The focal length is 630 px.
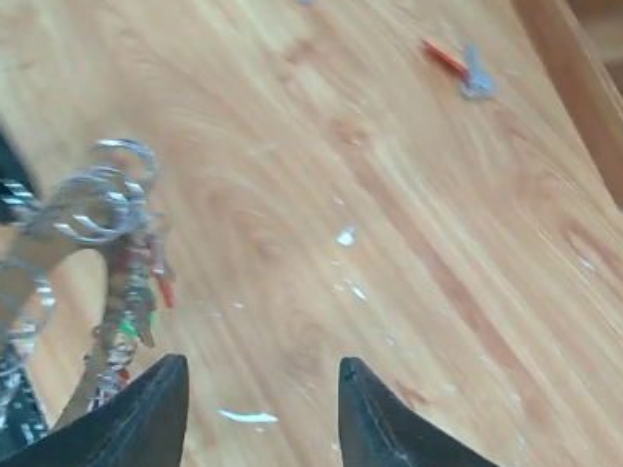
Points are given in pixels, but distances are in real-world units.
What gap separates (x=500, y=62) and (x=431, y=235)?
163 millimetres

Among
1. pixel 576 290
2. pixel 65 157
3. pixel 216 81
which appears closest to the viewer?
pixel 576 290

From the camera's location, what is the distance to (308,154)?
1.521ft

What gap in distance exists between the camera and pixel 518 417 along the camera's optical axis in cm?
37.3

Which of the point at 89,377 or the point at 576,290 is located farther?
the point at 576,290

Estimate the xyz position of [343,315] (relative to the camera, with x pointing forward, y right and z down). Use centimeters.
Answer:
(40.5, 2.1, 5.4)

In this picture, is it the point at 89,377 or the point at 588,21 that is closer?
the point at 89,377

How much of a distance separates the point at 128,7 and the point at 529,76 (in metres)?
0.329

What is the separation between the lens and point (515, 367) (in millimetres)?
387

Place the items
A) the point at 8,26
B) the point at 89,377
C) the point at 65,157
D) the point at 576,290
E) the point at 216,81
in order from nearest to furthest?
the point at 89,377 → the point at 576,290 → the point at 65,157 → the point at 216,81 → the point at 8,26

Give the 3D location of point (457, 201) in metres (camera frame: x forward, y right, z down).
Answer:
(0.444, 0.101, -0.021)

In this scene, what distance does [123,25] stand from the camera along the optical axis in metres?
0.527

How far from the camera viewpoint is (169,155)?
1.525 feet

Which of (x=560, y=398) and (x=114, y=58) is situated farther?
(x=114, y=58)

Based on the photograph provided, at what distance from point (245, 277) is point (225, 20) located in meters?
0.231

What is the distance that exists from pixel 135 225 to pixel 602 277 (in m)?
0.327

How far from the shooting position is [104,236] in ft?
0.641

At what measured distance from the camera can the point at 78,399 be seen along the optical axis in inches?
8.43

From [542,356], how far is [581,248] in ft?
0.274

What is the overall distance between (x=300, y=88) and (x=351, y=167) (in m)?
0.082

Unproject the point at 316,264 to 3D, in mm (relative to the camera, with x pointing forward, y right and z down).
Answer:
(422, 3, 21)

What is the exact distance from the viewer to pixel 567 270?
1.373 feet

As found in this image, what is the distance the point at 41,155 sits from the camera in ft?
1.529
